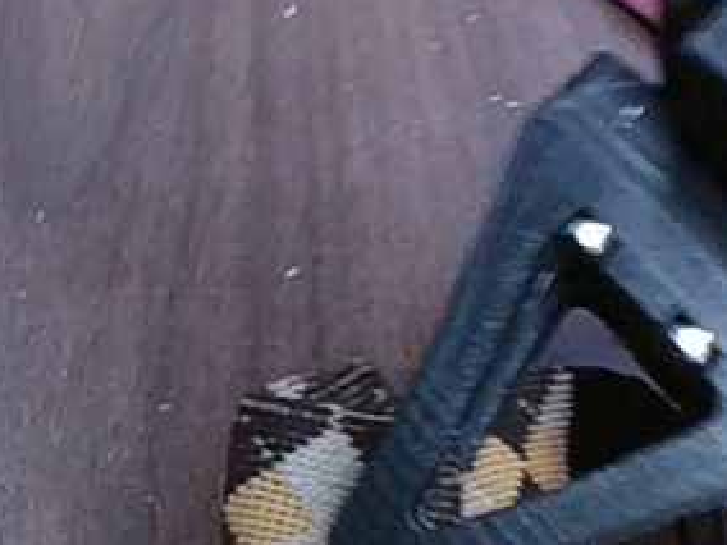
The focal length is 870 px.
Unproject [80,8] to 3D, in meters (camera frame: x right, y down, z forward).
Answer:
(-0.061, -0.058, 0.177)

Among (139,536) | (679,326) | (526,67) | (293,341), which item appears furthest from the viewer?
(526,67)

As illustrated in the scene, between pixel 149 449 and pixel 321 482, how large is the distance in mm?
32

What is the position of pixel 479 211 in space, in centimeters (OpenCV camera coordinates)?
(2.8, -1.4, 20.5)

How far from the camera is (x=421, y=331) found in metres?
0.183

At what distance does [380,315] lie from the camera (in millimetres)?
180

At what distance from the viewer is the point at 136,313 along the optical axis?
0.155 m

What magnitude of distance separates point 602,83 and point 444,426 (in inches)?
2.18

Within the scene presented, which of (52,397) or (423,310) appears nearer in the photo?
(52,397)

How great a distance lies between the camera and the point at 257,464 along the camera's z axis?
0.139 meters

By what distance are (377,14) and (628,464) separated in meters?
0.144

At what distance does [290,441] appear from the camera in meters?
0.139

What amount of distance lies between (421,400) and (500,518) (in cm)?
2.1

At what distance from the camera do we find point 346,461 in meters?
0.137

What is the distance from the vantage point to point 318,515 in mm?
133

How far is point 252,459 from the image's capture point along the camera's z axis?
0.460 feet

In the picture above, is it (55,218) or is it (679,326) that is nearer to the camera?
(679,326)

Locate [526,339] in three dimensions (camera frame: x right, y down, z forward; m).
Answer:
(0.025, 0.010, 0.131)

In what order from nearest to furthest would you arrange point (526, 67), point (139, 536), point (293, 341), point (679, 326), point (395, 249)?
point (679, 326)
point (139, 536)
point (293, 341)
point (395, 249)
point (526, 67)

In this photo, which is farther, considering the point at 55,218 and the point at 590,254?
the point at 55,218

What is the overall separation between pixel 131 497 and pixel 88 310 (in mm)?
35

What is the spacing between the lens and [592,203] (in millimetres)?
119

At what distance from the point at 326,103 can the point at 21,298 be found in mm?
85
